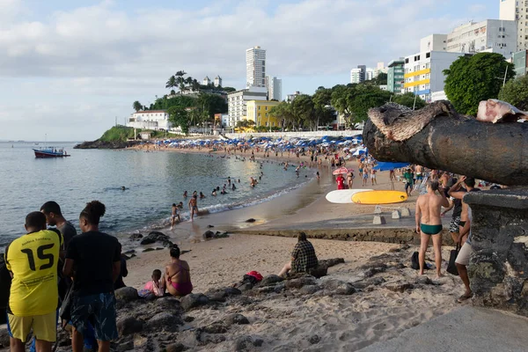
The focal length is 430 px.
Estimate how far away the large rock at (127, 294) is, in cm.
660.9
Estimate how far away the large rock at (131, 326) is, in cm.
493.8
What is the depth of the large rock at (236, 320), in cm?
486.7
